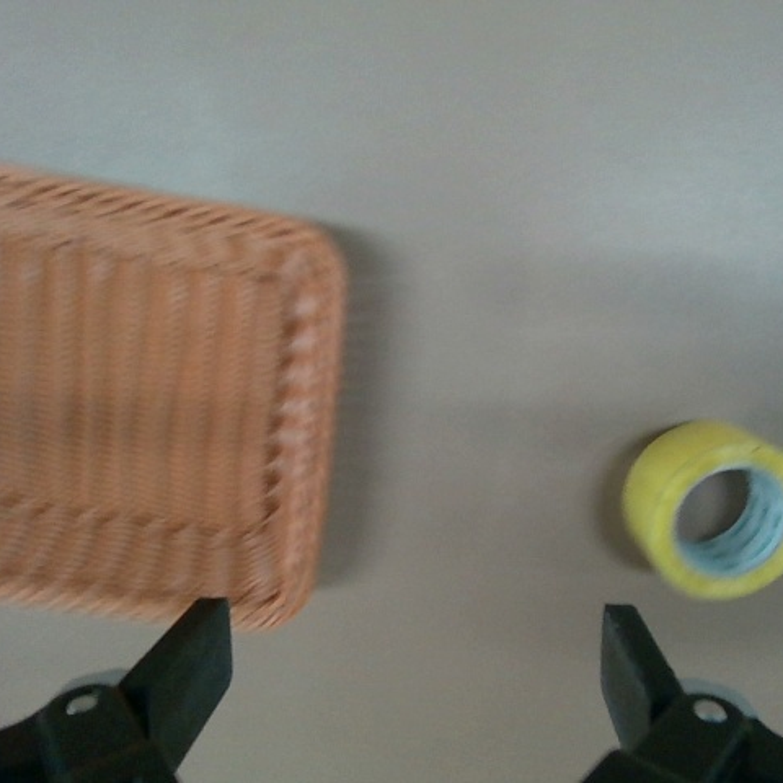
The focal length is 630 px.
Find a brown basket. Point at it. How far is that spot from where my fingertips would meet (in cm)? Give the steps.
Where the fingertips would meet: pixel (417, 637), depth ≈ 16.4 cm
Brown basket: pixel (111, 441), depth ≈ 40.6 cm
Forward = object depth − fingertip depth = 40.6 − 16.4 = 24.2 cm
Right of the fingertips ≈ -21.3 cm
Down from the fingertips ≈ -3.5 cm
Straight-line distance = √(forward² + right² + down²) = √(24.2² + (-21.3)² + (-3.5)²) = 32.4 cm
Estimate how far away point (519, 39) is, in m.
0.370
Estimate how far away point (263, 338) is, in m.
0.396
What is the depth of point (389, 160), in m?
0.380
